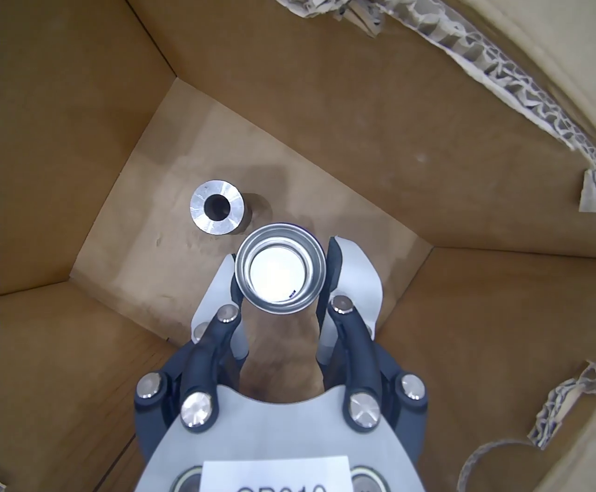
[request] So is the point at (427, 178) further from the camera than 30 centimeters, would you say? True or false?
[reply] False.
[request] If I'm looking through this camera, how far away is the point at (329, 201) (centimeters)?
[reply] 21.5 centimeters.
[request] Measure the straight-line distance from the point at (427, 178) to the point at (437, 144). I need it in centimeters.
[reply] 3.3 centimeters.
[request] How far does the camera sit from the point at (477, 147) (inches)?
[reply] 3.3 inches.
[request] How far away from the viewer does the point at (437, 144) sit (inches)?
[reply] 3.7 inches.
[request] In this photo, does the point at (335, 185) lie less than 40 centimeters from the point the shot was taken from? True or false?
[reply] True.
